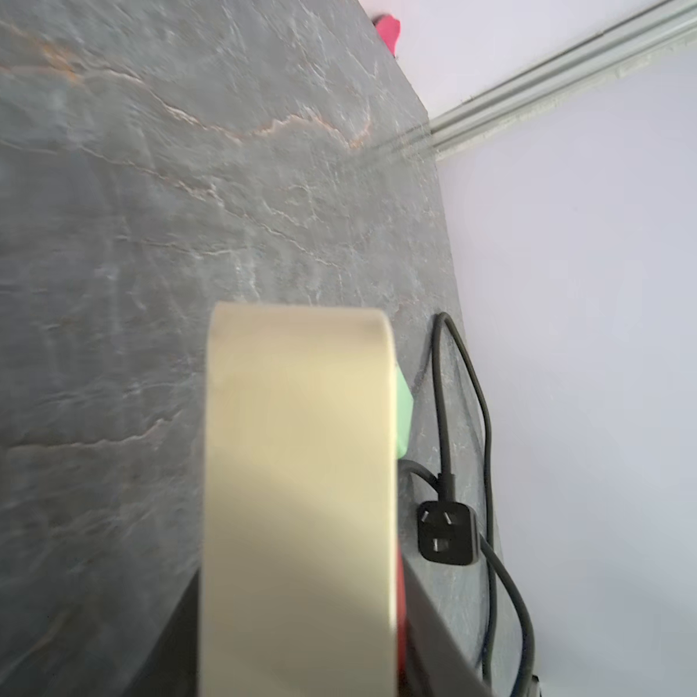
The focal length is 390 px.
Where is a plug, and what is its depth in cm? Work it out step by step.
Position in the image: (446, 518)
Opposite edges: (417, 534), (474, 532)
Size in the image = √((474 − 417)² + (534 − 532)²) = 57 px
Physical size ≈ 3.4 cm
Distance = focal length × physical size / size in the image = 390 × 3.4 / 57 = 23.3 cm
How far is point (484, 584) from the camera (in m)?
0.364
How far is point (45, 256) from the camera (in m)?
0.098
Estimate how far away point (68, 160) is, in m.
0.106
